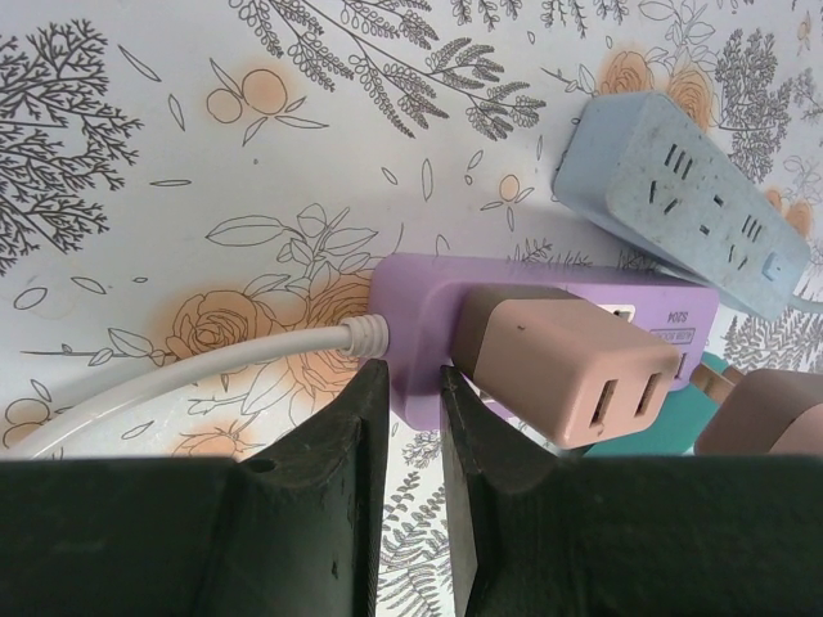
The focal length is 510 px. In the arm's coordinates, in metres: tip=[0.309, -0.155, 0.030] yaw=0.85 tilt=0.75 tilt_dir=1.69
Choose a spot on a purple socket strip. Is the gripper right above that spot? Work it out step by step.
Purple socket strip: at (418, 316)
Where the gripper would land: (410, 372)
Offset right in the image ~ -0.001 m
Offset up in the image ~ 0.021 m
Image right, in the arm's axes = (cos(yaw), sin(yaw)) = (cos(0.85), sin(0.85)) = (0.660, 0.751)
Image up, in the arm's axes = (-sin(yaw), cos(yaw)) = (-0.751, 0.660)
Move = offset right * image right + offset up * image up = -0.001 * (0.660, 0.751) + 0.021 * (-0.751, 0.660) = (-0.016, 0.013) m
Target = tip + move = (0.309, -0.155) + (-0.016, 0.013) = (0.293, -0.142) m
Distance to move = sqrt((-0.016)**2 + 0.013**2) = 0.021 m
Lined up (within 0.02 m)? 0.021 >= 0.02, so no
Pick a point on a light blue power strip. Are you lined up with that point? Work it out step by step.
Light blue power strip: at (682, 192)
Where the gripper would land: (410, 372)
Offset right in the image ~ 0.117 m
Offset up in the image ~ 0.046 m
Image right, in the arm's axes = (cos(yaw), sin(yaw)) = (cos(0.85), sin(0.85)) = (0.660, 0.751)
Image up, in the arm's axes = (-sin(yaw), cos(yaw)) = (-0.751, 0.660)
Move = offset right * image right + offset up * image up = 0.117 * (0.660, 0.751) + 0.046 * (-0.751, 0.660) = (0.043, 0.118) m
Target = tip + move = (0.309, -0.155) + (0.043, 0.118) = (0.352, -0.037) m
Distance to move = sqrt(0.043**2 + 0.118**2) = 0.126 m
Lined up (within 0.02 m)? 0.126 >= 0.02, so no
